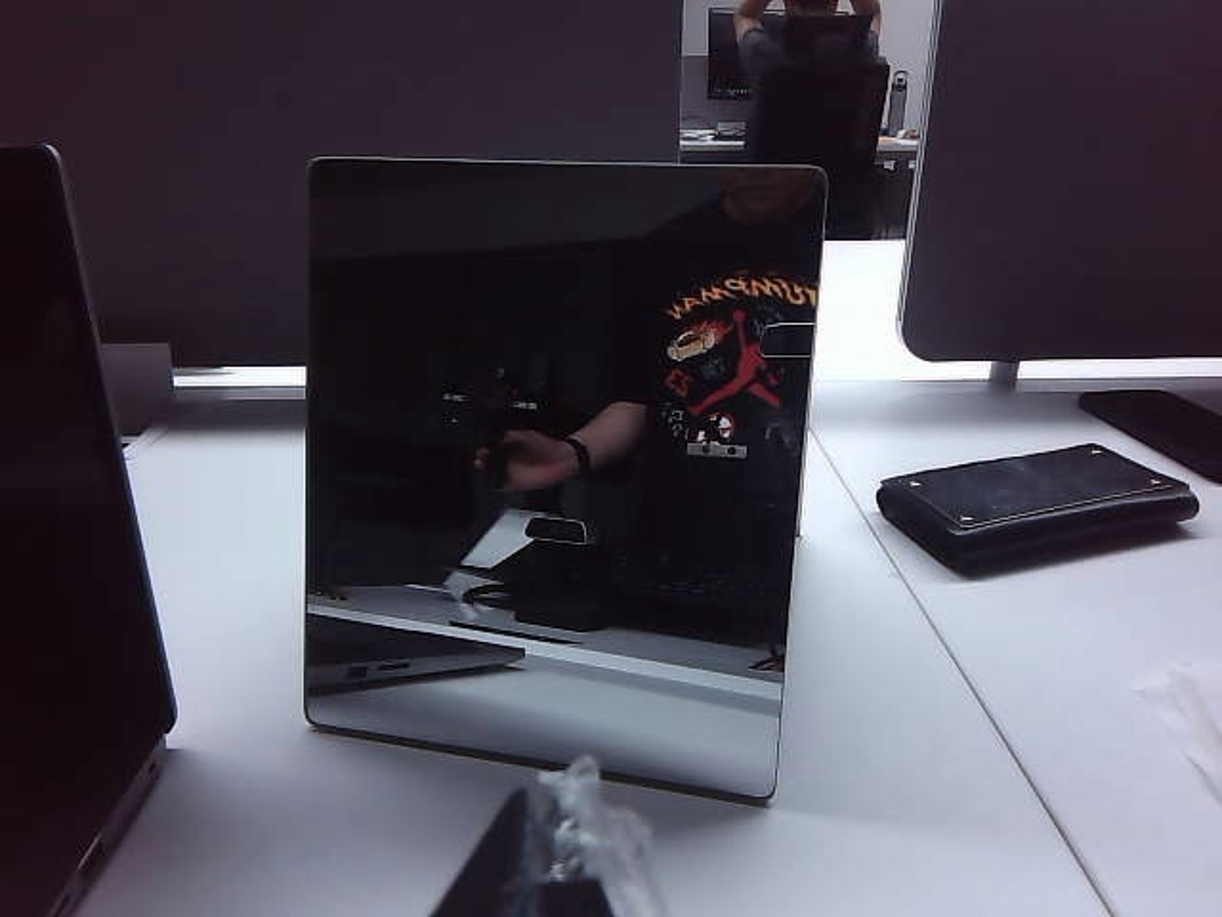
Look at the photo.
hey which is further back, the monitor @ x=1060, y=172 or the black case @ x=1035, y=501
The more distant is the monitor.
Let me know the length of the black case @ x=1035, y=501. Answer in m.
Looks like 0.178 meters.
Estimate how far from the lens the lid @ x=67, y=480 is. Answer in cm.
Roughly 29.2 centimeters.
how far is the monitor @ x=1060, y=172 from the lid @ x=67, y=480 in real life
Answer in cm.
The distance is about 71.0 centimeters.
